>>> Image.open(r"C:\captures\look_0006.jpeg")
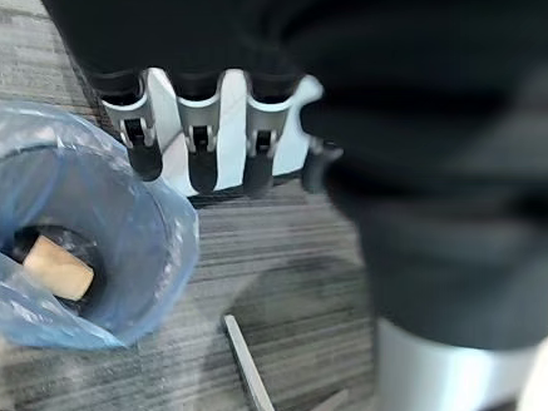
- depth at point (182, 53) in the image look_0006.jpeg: 9.2 centimetres
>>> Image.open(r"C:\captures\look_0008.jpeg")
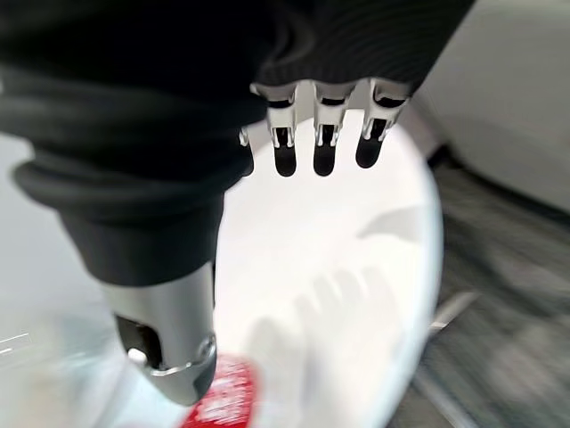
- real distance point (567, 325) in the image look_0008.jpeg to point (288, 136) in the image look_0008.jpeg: 66.8 centimetres
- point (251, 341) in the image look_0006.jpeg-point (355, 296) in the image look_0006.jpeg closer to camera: point (251, 341) in the image look_0006.jpeg
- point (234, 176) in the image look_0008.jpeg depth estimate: 6.6 centimetres
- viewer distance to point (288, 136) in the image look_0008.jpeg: 15.3 centimetres
